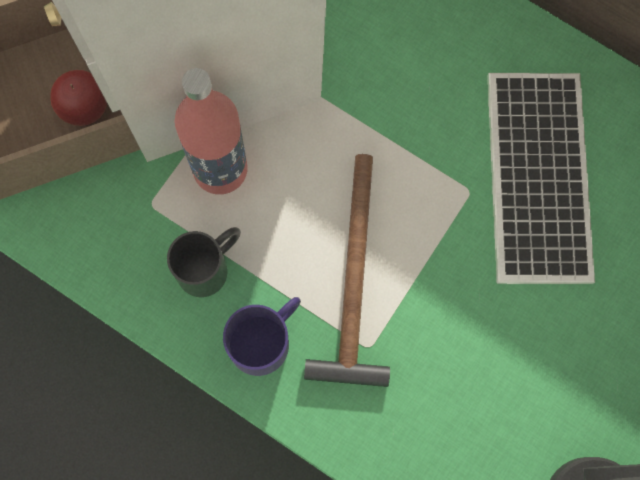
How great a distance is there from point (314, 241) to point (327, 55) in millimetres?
274

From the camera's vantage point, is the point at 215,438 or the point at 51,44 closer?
the point at 51,44

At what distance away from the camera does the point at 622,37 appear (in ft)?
4.417

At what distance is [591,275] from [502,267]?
120 millimetres

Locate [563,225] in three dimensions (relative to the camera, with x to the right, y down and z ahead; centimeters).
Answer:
(33.0, -2.0, 125.2)

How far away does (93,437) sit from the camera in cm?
184.5

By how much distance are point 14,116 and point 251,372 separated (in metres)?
0.487

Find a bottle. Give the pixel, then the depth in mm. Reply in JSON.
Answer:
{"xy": [210, 135], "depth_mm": 1070}

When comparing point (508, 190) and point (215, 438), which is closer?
point (508, 190)

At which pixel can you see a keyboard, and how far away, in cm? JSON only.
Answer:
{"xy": [539, 179], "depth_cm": 126.7}

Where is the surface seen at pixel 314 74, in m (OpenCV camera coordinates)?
(-0.007, -0.216, 1.209)

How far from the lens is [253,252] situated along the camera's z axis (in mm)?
1252

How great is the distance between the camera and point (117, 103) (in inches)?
42.12

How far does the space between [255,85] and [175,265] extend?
0.256 meters

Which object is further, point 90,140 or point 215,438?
point 215,438

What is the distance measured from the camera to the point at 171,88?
1.086m

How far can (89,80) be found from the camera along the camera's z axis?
122.4cm

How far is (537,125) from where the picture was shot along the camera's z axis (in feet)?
4.227

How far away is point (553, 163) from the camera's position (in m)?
1.276
